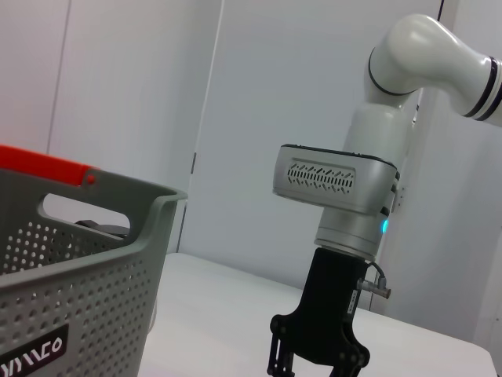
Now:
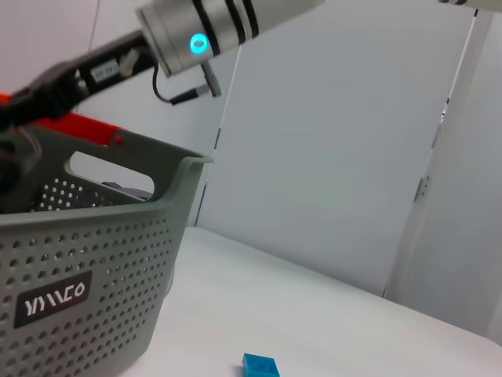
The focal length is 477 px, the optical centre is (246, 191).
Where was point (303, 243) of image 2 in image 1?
[286, 261]
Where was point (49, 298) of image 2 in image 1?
[26, 358]
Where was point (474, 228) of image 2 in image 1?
[452, 235]
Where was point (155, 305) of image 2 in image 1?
[138, 347]
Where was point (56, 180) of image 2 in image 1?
[30, 224]
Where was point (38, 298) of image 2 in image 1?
[15, 360]
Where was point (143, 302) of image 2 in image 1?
[124, 347]
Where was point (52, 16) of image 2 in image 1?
[16, 58]
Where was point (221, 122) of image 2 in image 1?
[196, 146]
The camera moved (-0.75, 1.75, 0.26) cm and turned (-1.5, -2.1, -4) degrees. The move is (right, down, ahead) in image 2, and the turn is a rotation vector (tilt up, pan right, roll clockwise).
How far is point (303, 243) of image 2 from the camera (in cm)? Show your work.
In image 1: (286, 261)
Lens distortion: small
Without the rotation = (286, 261) rotated by (1.5, 2.1, 4) degrees = (299, 252)
Parallax in y = 252 - 243 = 9 px, too small to triangulate
Depth ≈ 93.2 cm
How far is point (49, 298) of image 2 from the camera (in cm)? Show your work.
In image 1: (26, 358)
Lens distortion: small
Without the rotation = (26, 358) rotated by (1.5, 2.1, 4) degrees = (38, 327)
Parallax in y = 327 - 298 = 29 px
Pixels from centre = 327 - 191 = 136 px
Depth = (focal length * move down - pixels from centre * move ahead) / parallax = (477 * 1.75 - 136 * 0.26) / 29 = (834.75 - 35.36) / 29 = 799.39 / 29 = 27.6 cm
